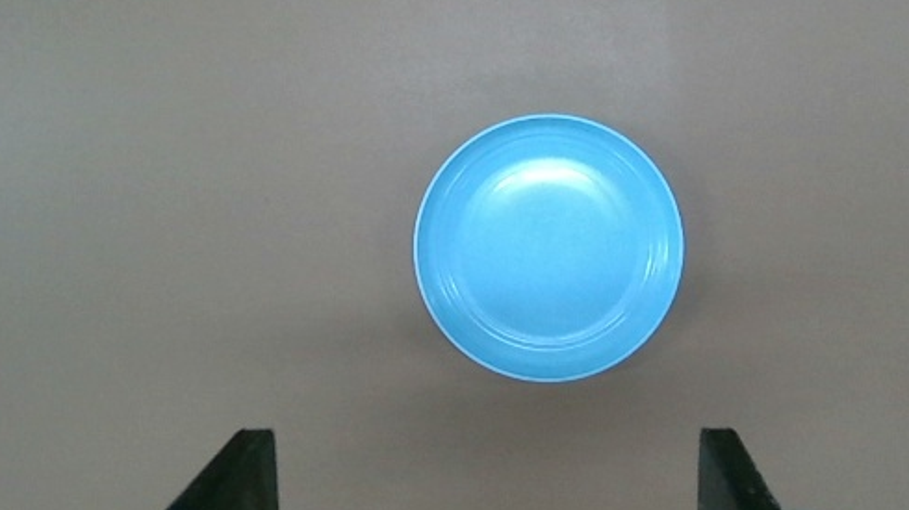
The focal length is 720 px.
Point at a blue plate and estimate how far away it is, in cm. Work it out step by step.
Location: (548, 234)
Edge pixels: (414, 248), (683, 248)
Size in the image = 683 - 414 = 269 px
True size ~ 19.7 cm
Distance from the camera = focal length * true size / size in the image = 720 * 19.7 / 269 = 52.7 cm
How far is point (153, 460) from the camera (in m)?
0.552
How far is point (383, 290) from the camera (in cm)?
55.1
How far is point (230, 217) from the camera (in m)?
0.549
